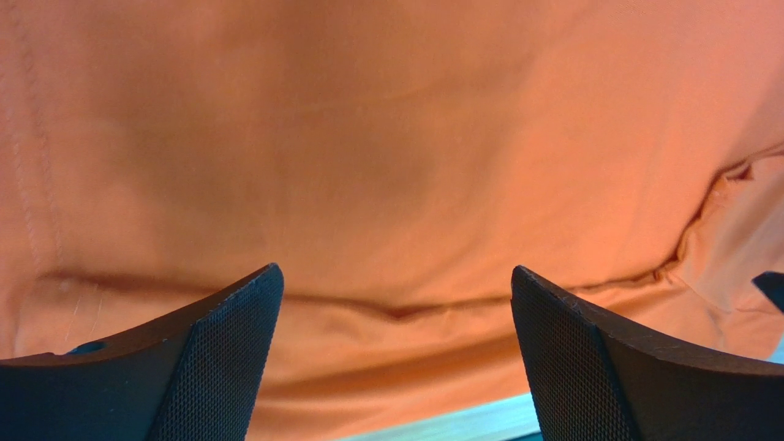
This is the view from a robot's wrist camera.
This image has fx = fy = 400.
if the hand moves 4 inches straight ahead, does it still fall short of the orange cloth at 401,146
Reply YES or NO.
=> NO
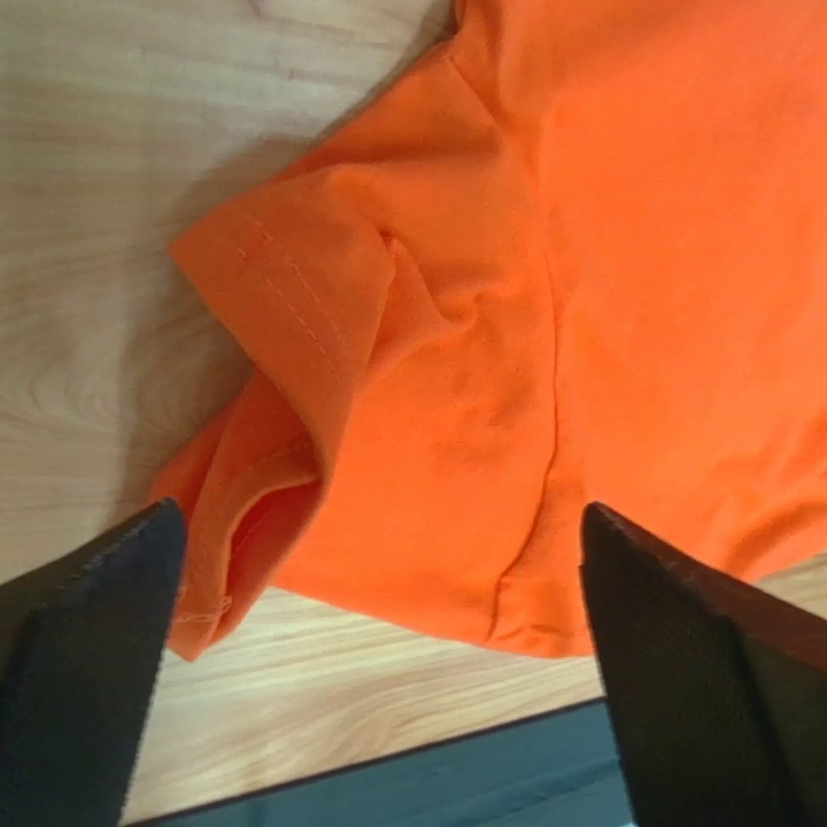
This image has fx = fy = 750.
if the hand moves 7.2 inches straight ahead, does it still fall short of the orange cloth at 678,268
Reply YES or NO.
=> NO
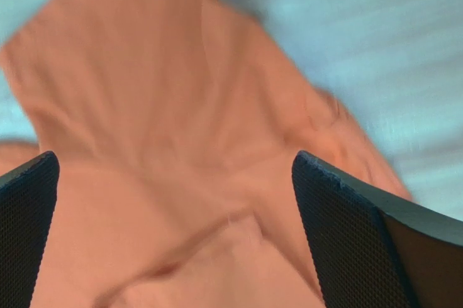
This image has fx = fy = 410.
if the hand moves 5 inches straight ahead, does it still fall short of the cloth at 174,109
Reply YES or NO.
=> NO
